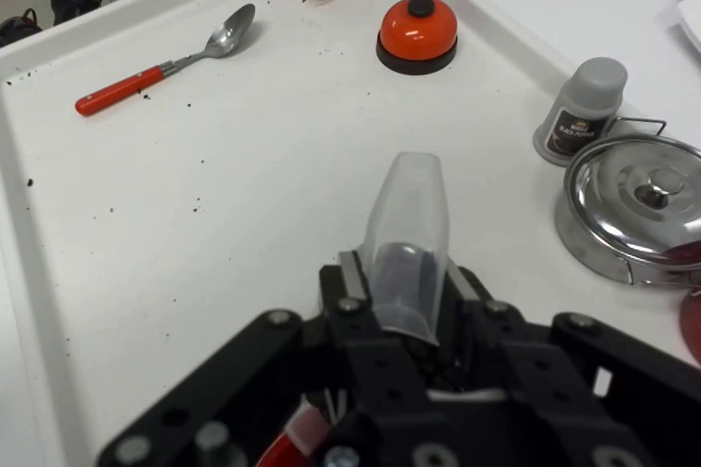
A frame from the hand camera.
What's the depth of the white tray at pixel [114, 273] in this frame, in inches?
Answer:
14.2 inches.
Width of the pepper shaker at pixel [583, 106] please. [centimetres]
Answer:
4.1 centimetres.
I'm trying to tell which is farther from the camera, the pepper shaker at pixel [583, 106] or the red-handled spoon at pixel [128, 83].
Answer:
The red-handled spoon.
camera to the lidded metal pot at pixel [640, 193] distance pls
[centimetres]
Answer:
29.2 centimetres.
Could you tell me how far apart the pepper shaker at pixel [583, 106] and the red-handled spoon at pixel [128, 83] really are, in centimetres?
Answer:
37.2 centimetres.
